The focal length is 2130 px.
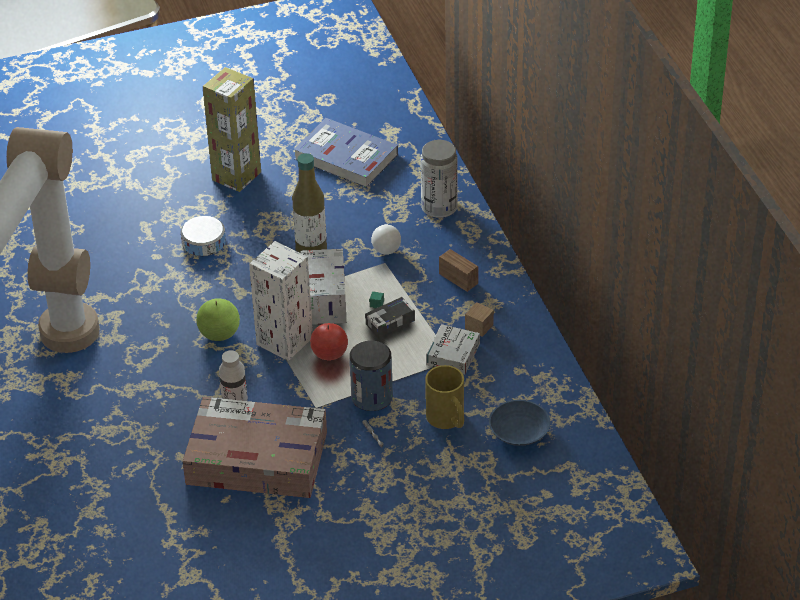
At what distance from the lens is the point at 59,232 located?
12.219ft

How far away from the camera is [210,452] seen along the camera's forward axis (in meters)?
3.621

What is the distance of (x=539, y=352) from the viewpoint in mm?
3868

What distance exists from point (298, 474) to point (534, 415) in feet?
1.460

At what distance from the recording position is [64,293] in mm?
3814

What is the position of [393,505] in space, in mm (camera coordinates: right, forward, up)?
(-11, 3606, -348)

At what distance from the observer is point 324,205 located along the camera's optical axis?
13.112 feet

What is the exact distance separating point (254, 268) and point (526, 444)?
570 mm

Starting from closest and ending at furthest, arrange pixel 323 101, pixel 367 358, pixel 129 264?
pixel 367 358
pixel 129 264
pixel 323 101

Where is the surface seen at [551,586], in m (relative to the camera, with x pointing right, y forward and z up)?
(0.247, 3.472, -0.467)

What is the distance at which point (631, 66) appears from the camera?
149.68 inches

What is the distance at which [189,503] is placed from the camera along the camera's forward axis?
361.8cm

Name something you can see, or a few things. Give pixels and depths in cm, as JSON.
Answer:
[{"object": "can", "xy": [203, 236], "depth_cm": 406.5}, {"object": "mug", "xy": [445, 397], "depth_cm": 367.9}]

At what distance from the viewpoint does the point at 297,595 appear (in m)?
3.468

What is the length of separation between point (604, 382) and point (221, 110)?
97.6 centimetres

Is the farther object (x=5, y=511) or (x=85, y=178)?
(x=85, y=178)

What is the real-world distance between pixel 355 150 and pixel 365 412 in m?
0.700

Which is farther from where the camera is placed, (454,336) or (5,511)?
(454,336)
